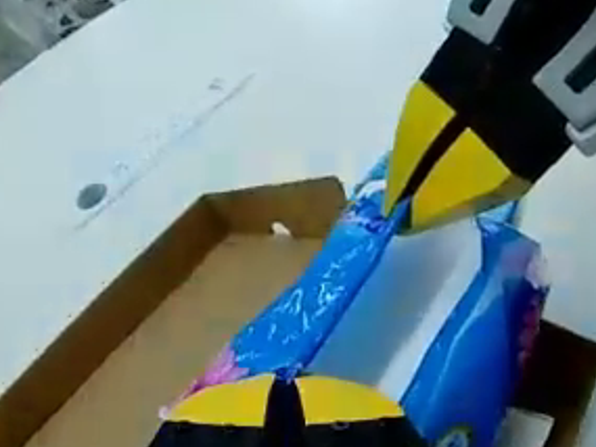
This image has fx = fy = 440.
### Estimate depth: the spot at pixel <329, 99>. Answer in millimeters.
493

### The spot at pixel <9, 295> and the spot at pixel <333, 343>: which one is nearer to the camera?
spot at pixel <333, 343>

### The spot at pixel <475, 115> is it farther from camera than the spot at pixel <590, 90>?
Yes.

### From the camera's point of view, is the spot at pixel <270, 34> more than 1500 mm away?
No.

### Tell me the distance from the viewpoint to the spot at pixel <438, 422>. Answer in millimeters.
117

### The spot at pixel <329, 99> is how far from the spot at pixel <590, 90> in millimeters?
416

